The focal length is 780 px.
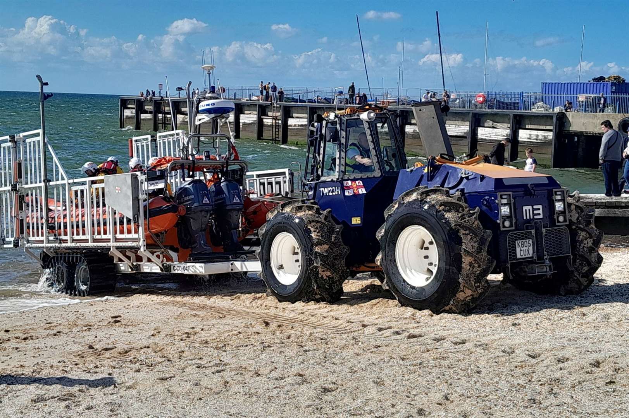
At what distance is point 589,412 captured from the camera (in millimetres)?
5105

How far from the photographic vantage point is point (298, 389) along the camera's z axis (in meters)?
5.72

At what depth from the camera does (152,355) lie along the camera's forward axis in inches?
270

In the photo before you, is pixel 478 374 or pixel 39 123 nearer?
pixel 478 374

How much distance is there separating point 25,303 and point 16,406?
672 centimetres

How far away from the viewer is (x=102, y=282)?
1210 cm

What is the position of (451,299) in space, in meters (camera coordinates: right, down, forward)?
(1.40, 0.92, 7.92)

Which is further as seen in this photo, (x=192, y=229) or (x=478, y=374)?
(x=192, y=229)

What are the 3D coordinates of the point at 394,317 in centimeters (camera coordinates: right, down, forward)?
(83, 113, 812)

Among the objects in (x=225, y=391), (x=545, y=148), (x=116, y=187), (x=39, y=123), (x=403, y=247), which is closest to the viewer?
(x=225, y=391)

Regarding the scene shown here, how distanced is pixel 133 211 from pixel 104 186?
0.75 metres

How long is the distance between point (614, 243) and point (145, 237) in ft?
33.2

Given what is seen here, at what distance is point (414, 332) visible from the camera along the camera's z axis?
736 centimetres

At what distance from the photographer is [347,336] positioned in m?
7.38

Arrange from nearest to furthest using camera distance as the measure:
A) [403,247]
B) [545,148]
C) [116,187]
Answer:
1. [403,247]
2. [116,187]
3. [545,148]

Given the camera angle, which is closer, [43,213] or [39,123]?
[43,213]

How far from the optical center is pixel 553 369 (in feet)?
19.7

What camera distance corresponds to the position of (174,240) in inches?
454

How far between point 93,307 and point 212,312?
2.22 m

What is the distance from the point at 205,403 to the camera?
217 inches

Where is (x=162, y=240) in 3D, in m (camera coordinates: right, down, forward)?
(-2.23, 0.46, 11.38)

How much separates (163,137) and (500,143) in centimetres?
697

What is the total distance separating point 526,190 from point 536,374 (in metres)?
2.83
